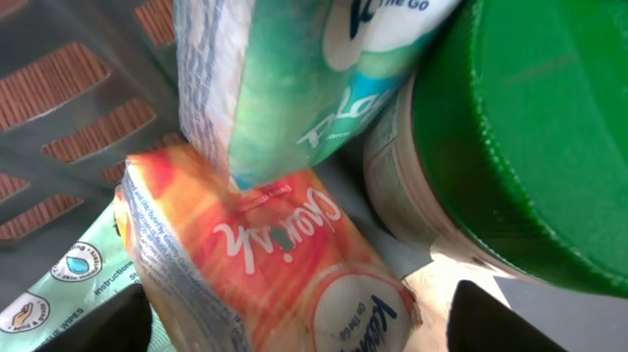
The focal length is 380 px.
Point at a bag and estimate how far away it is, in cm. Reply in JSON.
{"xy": [282, 302], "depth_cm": 8.1}
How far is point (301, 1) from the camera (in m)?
0.04
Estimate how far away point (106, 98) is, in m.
0.08
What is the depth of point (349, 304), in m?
0.09
